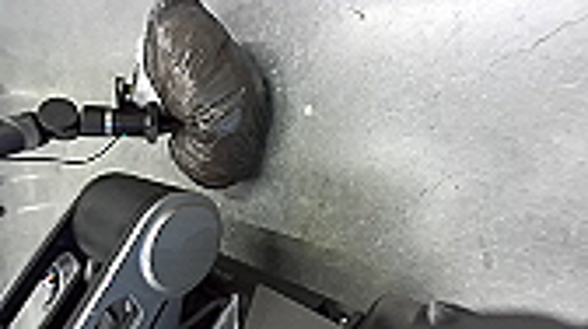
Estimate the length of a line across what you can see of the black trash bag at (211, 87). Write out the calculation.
Real size ≈ 16.7 cm
Edge pixels: (163, 103), (257, 73)
Size in the image = √((257 - 163)² + (103 - 73)²) = 99 px
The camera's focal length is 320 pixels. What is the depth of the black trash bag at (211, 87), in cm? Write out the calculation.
Distance = focal length · real size / size in the image = 320 · 16.7 / 99 = 54.0 cm
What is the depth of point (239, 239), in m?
0.684
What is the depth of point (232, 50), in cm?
52.2
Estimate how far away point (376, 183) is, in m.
0.505
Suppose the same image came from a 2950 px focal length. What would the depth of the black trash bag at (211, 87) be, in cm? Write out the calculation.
Distance = focal length · real size / size in the image = 2950 · 16.7 / 99 = 497.6 cm
